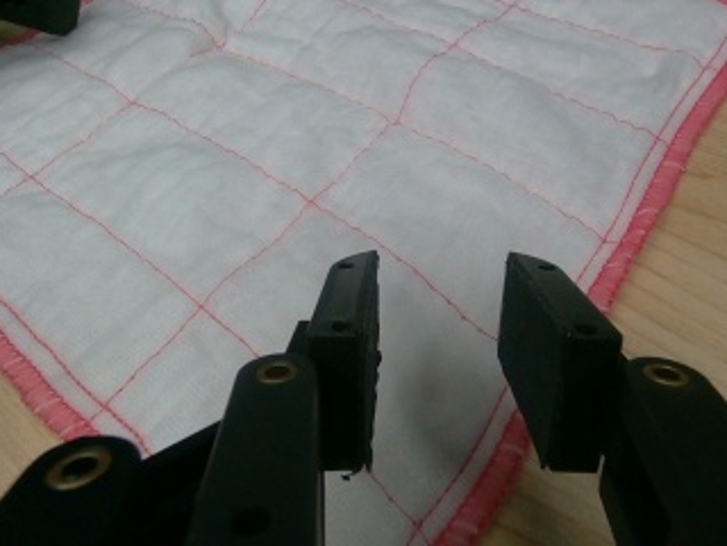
[request] Which has more distance from the camera: the spot at (414, 187) or the spot at (67, 44)?
[reply] the spot at (67, 44)
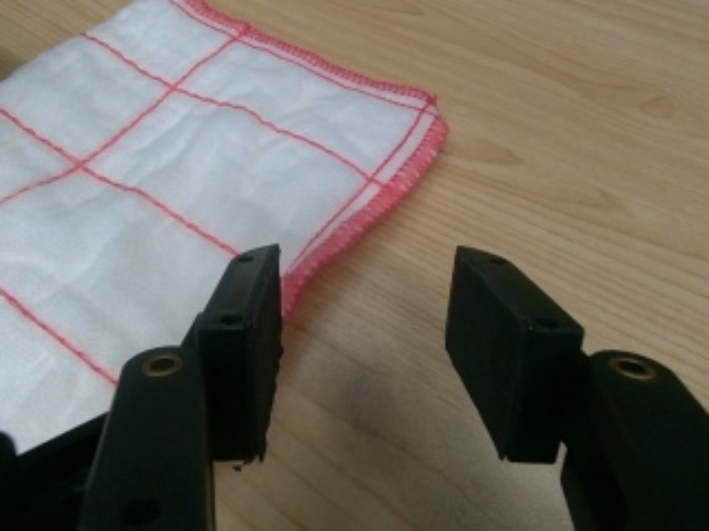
[request] Which has more distance from the camera: the spot at (45, 483) or the spot at (371, 100)?
[reply] the spot at (371, 100)
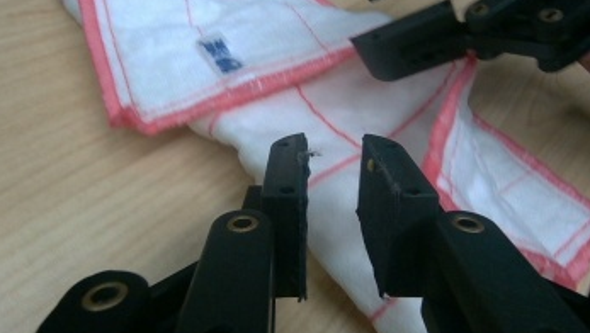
[request] Which has more distance from the camera: the spot at (363, 19) or the spot at (141, 89)?
[reply] the spot at (363, 19)
